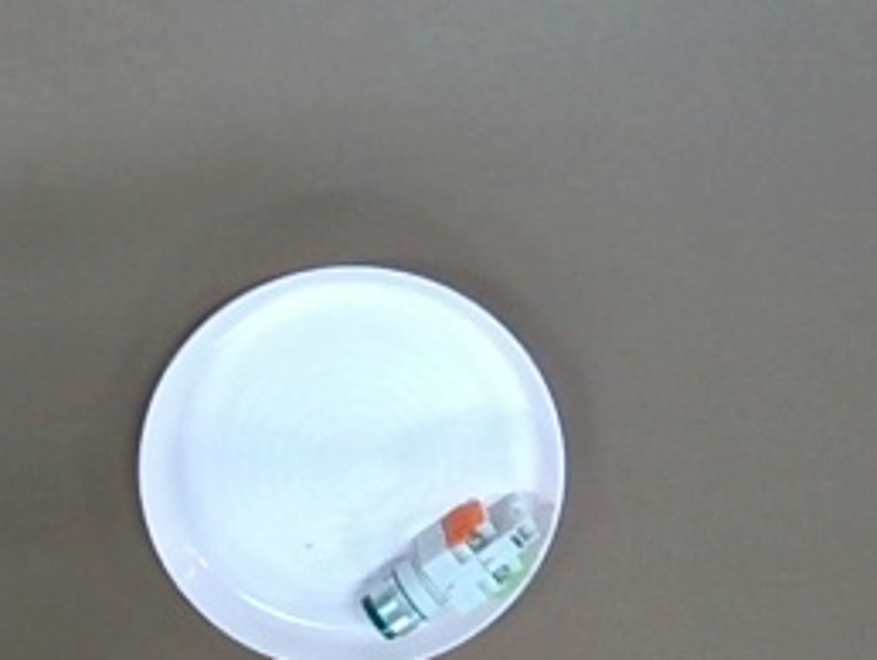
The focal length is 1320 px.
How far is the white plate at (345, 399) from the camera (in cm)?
58.0
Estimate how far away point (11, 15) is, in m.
0.539
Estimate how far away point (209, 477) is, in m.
0.585
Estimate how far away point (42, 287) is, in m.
0.570
